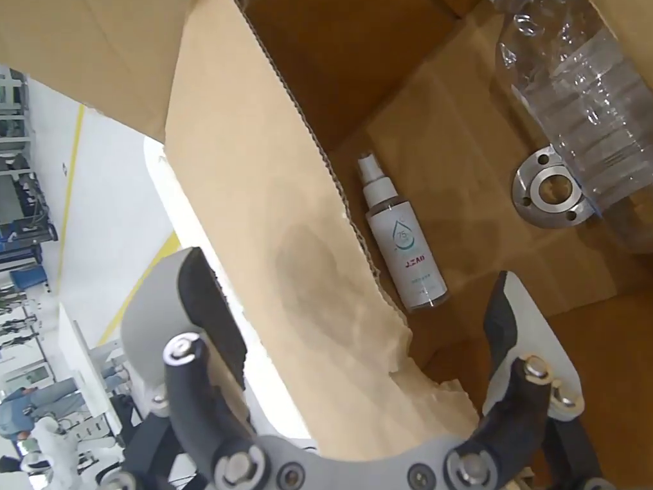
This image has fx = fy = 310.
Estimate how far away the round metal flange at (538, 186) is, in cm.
21.6
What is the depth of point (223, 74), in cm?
13.3
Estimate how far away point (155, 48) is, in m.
0.15
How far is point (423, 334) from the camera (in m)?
0.30
